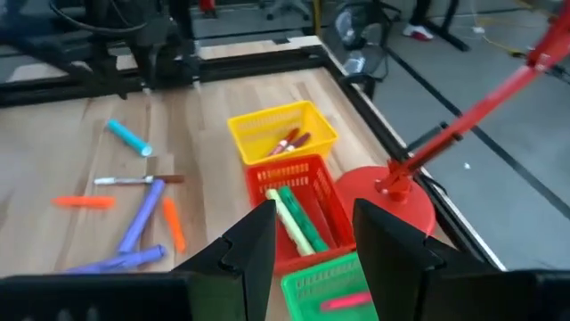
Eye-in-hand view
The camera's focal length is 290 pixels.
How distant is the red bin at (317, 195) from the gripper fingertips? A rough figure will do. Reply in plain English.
0.33 m from the fingertips.
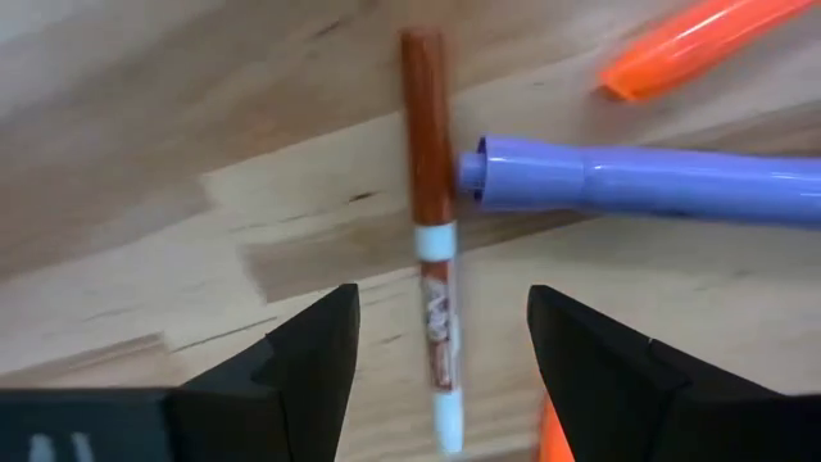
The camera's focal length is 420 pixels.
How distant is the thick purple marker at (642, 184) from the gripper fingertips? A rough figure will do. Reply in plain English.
0.06 m from the fingertips.
